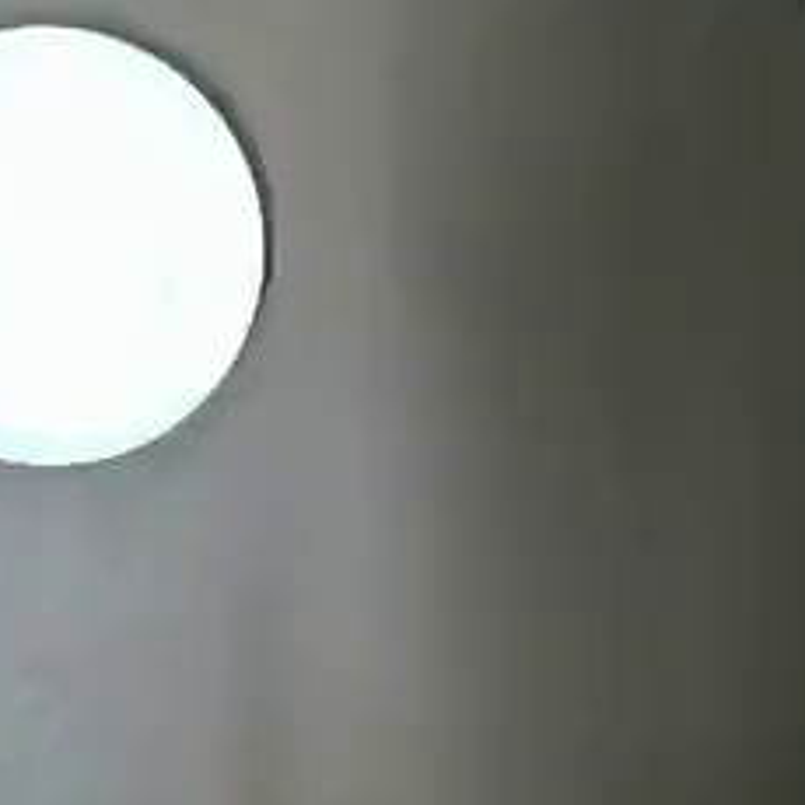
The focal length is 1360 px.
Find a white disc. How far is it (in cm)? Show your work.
Pixel: (47, 201)
Edge pixels: (49, 26), (49, 463)
Span in the image = 463 - 26 = 437 px
True span ≈ 18.6 cm
Distance from the camera = focal length · true span / span in the image = 1360 · 18.6 / 437 = 57.9 cm
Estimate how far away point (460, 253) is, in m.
0.60
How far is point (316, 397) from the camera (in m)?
0.61
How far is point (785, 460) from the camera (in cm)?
60.9
